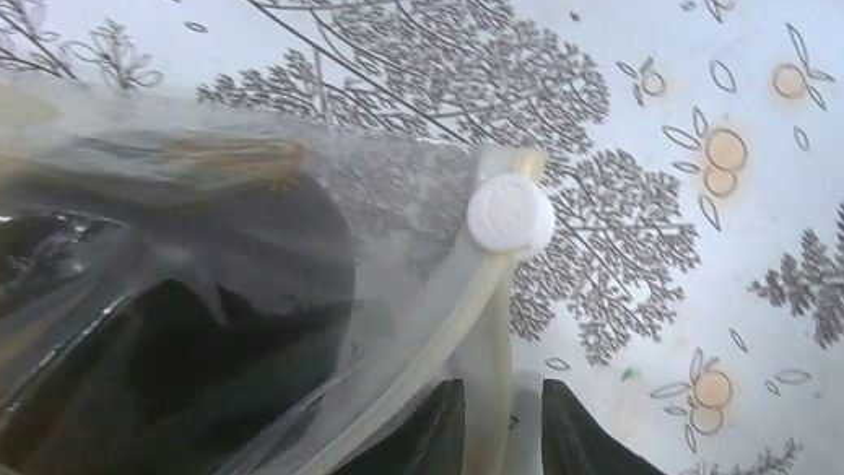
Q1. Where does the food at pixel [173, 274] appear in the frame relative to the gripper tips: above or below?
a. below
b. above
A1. b

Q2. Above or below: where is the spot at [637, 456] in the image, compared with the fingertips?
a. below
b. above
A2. a

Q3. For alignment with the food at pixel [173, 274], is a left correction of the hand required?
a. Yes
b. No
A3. a

